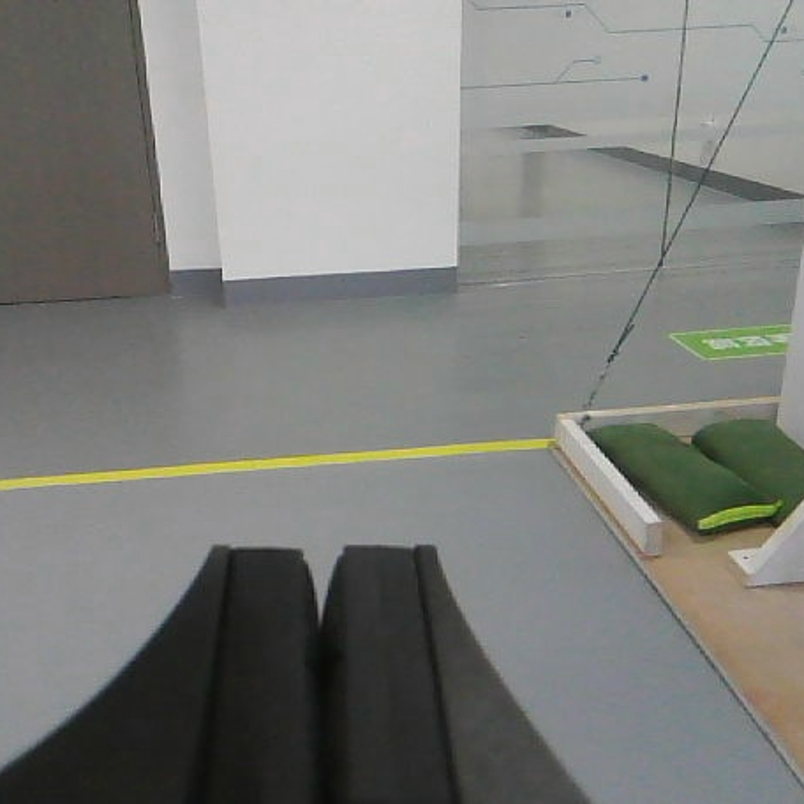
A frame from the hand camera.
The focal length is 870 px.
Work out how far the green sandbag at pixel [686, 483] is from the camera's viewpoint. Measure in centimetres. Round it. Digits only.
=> 178
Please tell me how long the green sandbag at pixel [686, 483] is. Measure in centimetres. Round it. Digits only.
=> 40
